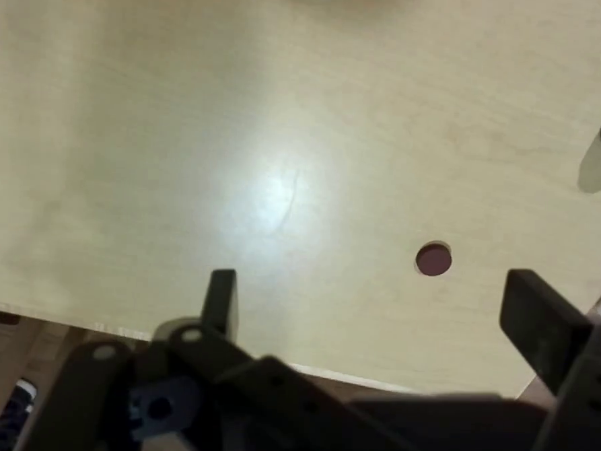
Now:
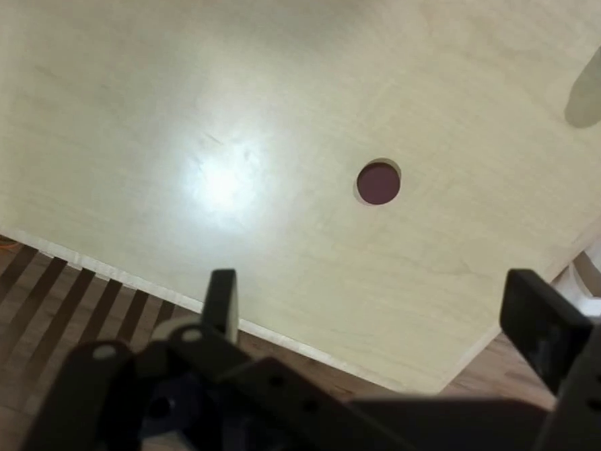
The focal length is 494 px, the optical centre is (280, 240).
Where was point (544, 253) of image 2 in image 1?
[581, 286]
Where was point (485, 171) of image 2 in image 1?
[520, 236]
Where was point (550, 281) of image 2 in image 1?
[592, 305]
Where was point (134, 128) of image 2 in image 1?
[237, 253]
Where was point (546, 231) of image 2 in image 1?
[581, 270]
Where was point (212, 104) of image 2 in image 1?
[294, 227]
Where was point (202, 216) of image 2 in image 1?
[297, 304]
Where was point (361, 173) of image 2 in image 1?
[419, 254]
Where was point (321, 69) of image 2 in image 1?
[375, 189]
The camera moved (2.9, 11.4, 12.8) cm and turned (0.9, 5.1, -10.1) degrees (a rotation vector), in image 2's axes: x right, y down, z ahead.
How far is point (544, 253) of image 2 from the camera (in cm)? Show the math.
Match in image 1: (581, 286)
Lens distortion: small
Corrected for the turn = (581, 286) rotated by (-0.9, -5.1, 10.1) degrees = (512, 337)
Shift in y = 337 - 253 = 84 px
Pixels from centre = 337 - 240 = 97 px
Depth = (focal length * move down - pixels from centre * move ahead) / shift = (494 * 11.4 - 97 * 12.8) / 84 = (5631.6 - 1241.6) / 84 = 4390 / 84 = 52.3 cm
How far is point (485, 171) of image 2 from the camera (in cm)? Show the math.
Match in image 1: (520, 236)
Lens distortion: small
Corrected for the turn = (520, 236) rotated by (-0.9, -5.1, 10.1) degrees = (465, 281)
Shift in y = 281 - 171 = 110 px
Pixels from centre = 281 - 240 = 41 px
Depth = (focal length * move down - pixels from centre * move ahead) / shift = (494 * 11.4 - 41 * 12.8) / 110 = (5631.6 - 524.8) / 110 = 5106.8 / 110 = 46.4 cm
